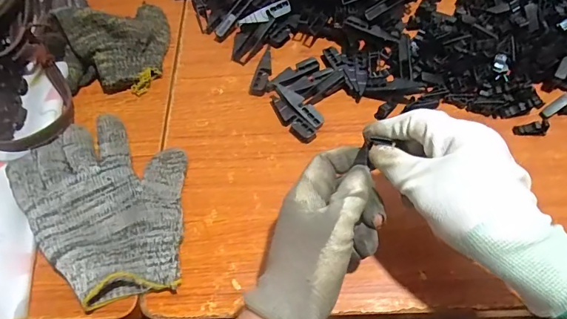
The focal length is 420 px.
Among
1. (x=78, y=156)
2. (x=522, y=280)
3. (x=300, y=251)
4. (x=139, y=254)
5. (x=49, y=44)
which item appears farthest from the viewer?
(x=49, y=44)

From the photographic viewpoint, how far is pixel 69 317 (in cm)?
35.2

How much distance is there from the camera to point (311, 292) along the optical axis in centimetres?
28.1

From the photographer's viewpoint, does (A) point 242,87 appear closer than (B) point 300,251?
No

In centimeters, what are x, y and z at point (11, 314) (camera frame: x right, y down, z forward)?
(-22.5, 12.7, 34.3)

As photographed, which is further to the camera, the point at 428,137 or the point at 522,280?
the point at 428,137

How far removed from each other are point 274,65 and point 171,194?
19.3 cm

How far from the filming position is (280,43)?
497 mm

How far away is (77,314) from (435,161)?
12.38 inches

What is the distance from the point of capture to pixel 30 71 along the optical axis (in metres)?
0.492

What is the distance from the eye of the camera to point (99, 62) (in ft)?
1.491

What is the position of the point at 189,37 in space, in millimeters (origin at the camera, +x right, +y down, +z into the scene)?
(-116, -150, 512)

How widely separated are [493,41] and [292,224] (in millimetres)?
312

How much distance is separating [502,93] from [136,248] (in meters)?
0.392

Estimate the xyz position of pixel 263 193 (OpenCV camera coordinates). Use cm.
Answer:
(-1.9, 3.3, 40.2)

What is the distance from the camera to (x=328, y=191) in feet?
1.071

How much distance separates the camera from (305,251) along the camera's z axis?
0.287m

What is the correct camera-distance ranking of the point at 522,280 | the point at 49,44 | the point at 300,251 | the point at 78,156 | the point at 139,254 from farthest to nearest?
the point at 49,44, the point at 78,156, the point at 139,254, the point at 300,251, the point at 522,280

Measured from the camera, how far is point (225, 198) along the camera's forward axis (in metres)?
0.400

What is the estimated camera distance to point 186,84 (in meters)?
0.474

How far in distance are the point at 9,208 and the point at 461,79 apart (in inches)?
18.54

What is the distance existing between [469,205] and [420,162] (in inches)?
1.75
